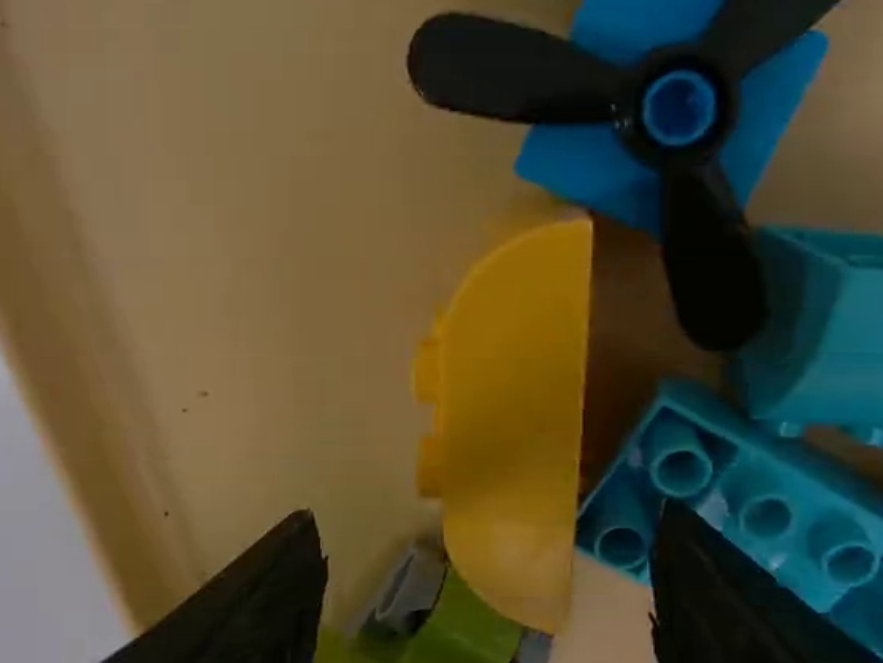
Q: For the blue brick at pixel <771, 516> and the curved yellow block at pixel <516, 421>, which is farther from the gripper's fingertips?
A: the blue brick
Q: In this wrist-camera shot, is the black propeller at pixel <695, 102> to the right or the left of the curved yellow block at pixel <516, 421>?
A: right
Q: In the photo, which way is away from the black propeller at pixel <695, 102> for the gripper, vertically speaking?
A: down
